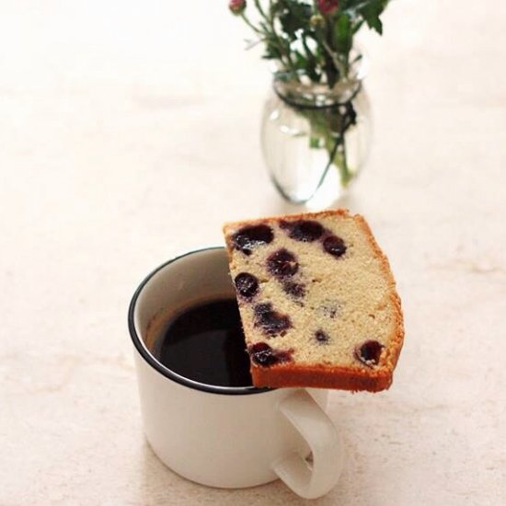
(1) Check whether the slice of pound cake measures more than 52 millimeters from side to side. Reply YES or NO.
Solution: YES
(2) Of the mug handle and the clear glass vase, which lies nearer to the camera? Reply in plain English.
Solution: It's the mug handle.
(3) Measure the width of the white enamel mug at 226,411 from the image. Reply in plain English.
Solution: Close to 76 millimeters.
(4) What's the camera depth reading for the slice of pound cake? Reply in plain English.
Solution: Maybe 623 millimeters.
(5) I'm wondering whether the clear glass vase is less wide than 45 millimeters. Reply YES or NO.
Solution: NO
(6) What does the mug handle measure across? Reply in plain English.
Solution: Around 30 millimeters, I'd say.
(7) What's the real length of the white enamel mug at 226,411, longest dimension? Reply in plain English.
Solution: About 118 millimeters.
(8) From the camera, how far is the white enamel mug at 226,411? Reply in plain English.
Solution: Its depth is about 598 millimeters.
